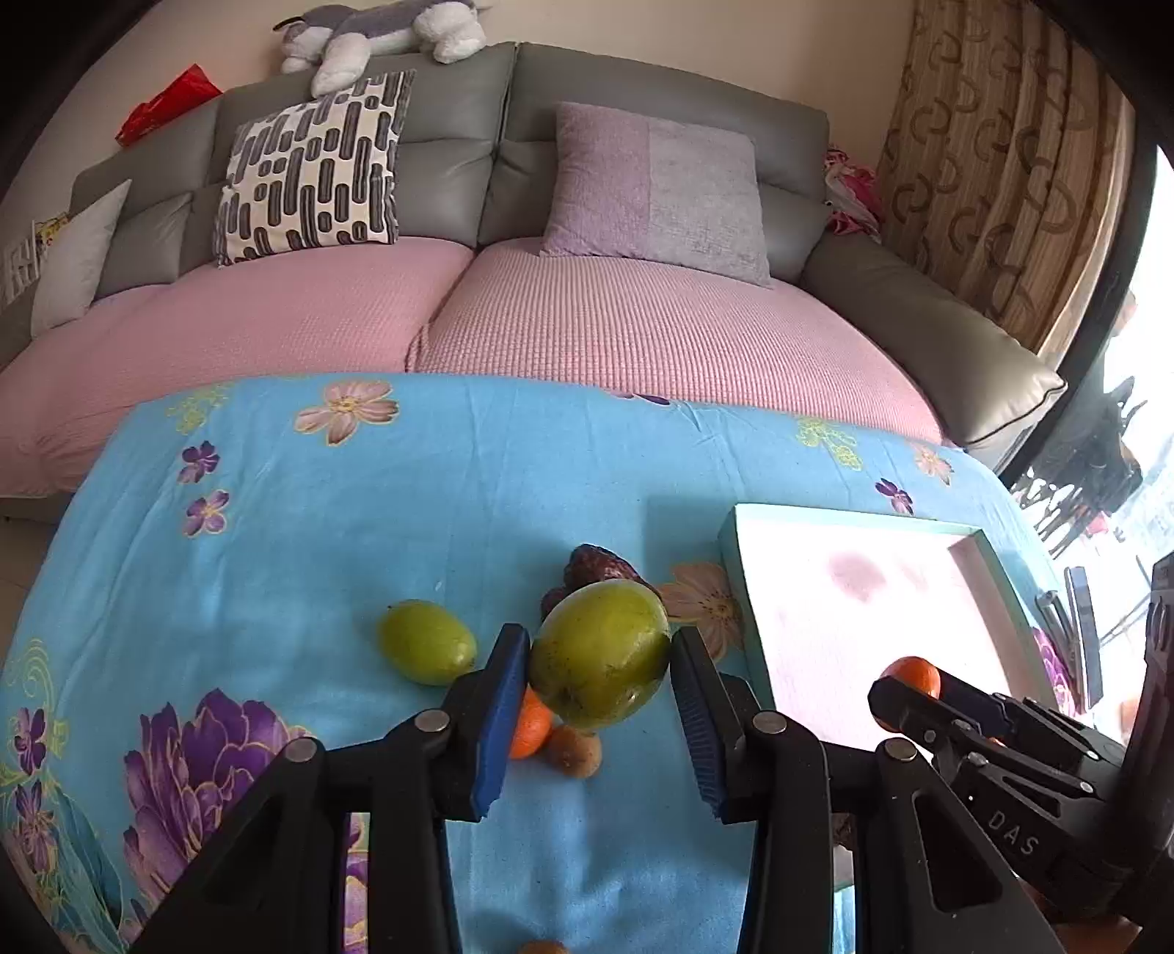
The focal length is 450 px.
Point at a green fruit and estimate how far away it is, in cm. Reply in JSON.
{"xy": [601, 647], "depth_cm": 10.9}
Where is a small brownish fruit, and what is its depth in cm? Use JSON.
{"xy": [577, 753], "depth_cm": 17.7}
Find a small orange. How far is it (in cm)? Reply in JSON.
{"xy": [536, 720], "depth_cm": 17.8}
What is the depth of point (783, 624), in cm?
25.4
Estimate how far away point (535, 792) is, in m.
0.17
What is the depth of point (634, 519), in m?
0.29
